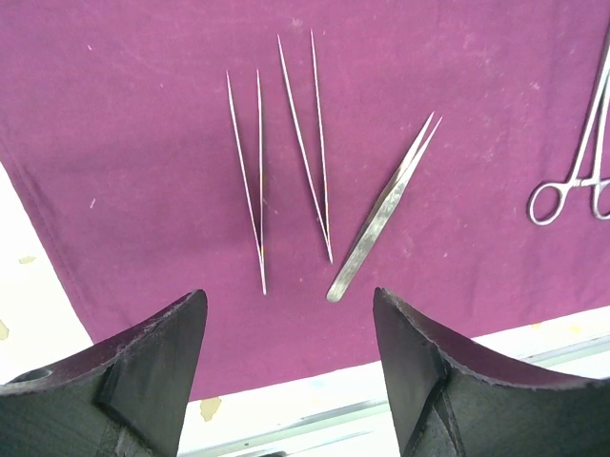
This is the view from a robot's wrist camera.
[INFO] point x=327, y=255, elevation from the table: 0.0 centimetres
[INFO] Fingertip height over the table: 8.4 centimetres
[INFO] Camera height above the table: 21.4 centimetres
